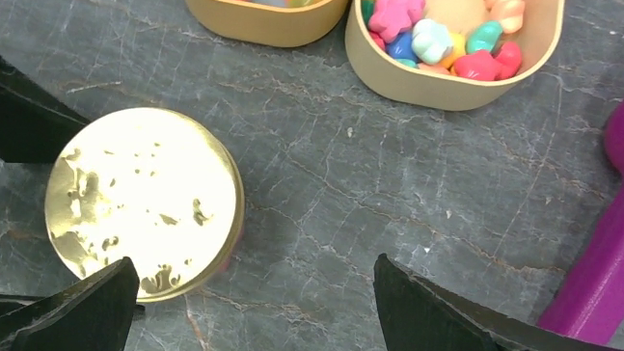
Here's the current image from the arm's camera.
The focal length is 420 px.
Along the gripper's pointing direction, the gold lid lies ahead of the fingertips by 1.5 in.
The lateral shift required before the jaws line up with the gold lid is 1.8 in to the left.
Straight-line range from the fingertips to the purple scoop: 6.8 in.
